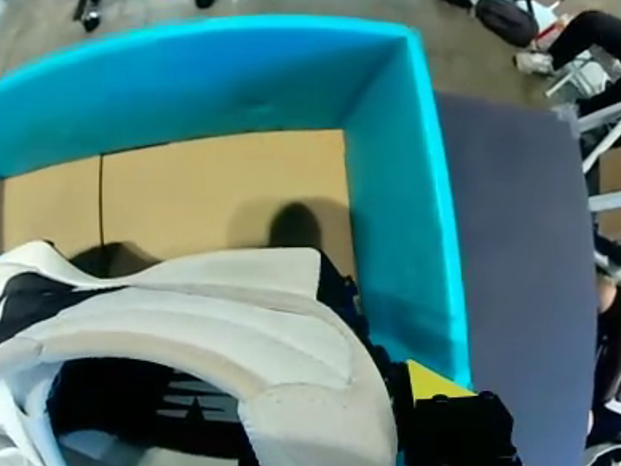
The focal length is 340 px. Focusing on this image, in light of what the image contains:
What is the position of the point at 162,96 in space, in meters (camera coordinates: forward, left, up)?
(0.179, 0.094, 0.081)

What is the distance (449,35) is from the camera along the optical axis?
3.943 ft

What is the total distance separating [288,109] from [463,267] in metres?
0.206

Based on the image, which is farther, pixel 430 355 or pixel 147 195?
pixel 147 195

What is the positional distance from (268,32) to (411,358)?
18.7cm

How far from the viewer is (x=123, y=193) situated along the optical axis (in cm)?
24.5

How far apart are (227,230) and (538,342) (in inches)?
13.05

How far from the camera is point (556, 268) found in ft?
0.988

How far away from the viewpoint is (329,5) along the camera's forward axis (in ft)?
3.691

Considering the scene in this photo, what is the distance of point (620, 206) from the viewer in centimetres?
68.8

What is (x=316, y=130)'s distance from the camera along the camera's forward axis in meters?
0.269

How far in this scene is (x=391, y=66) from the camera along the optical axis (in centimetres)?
16.0

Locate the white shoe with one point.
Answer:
(170, 375)

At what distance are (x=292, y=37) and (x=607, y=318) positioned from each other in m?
1.098

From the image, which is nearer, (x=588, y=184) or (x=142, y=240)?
(x=142, y=240)

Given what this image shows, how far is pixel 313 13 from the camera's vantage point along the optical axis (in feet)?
3.635

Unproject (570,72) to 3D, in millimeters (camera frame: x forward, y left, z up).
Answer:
(1211, -1297, 872)

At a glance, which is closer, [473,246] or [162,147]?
[162,147]
